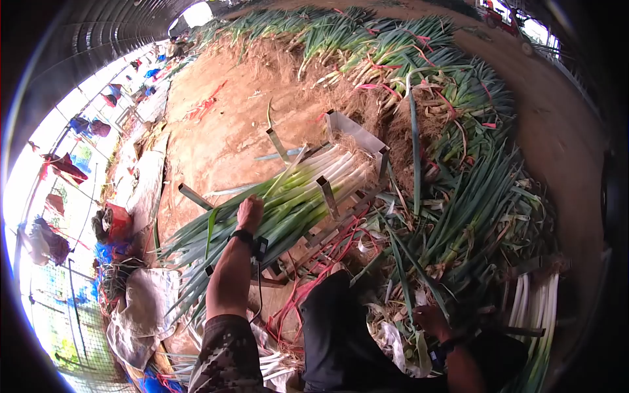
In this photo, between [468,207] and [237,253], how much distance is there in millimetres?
862

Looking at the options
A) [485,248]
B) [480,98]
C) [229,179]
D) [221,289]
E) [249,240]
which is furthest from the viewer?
[229,179]

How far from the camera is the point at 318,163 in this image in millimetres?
801

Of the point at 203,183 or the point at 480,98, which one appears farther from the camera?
the point at 203,183

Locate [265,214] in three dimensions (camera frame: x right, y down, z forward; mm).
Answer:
(-152, 63, 653)

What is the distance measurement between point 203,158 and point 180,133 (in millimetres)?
696

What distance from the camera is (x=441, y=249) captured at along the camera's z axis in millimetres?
703

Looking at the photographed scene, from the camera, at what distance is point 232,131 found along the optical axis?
1.404m

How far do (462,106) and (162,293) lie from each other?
6.710ft

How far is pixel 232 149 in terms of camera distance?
130.7cm

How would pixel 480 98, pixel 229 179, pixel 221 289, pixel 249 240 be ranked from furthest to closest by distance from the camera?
pixel 229 179, pixel 480 98, pixel 249 240, pixel 221 289

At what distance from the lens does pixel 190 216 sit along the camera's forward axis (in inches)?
44.82

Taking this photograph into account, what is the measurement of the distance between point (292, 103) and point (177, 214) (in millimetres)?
1156

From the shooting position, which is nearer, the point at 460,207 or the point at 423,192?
the point at 460,207

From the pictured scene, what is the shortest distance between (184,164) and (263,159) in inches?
31.02

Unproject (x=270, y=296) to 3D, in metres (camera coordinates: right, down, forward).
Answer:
(-0.186, 0.455, 0.807)

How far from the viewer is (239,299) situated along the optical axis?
305 millimetres

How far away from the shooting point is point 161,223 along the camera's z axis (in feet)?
3.866

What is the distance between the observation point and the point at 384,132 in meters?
0.928

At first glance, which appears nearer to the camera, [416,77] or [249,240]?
[249,240]

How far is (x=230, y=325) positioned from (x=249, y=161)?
109.9cm

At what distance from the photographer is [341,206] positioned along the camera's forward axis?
0.843 meters

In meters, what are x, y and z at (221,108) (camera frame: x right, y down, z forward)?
(-0.844, -0.812, 1.622)
